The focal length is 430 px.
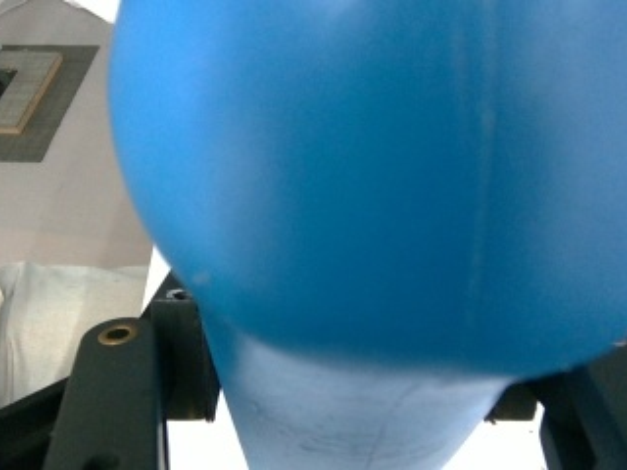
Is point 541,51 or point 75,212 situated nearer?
point 541,51

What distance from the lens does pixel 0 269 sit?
45.4cm

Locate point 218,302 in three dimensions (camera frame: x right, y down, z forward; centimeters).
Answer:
(-1.0, 0.7, 4.6)

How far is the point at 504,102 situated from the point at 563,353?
0.099ft

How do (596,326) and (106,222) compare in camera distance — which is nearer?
(596,326)

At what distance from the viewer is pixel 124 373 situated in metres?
0.063

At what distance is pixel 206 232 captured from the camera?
0.044 metres

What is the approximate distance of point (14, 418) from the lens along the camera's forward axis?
64mm

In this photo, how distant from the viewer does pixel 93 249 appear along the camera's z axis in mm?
1052

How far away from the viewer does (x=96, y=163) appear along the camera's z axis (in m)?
1.201

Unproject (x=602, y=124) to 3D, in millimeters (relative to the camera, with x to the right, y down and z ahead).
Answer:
(27, -11, 41)

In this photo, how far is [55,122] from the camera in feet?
4.223

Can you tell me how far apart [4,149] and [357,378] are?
1.517m

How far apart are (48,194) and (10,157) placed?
0.205 metres

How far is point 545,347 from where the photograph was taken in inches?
1.93

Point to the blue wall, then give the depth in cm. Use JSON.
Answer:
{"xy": [408, 177], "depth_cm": 4.1}

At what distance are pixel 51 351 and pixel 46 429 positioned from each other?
15.57 inches

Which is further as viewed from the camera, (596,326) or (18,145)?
(18,145)
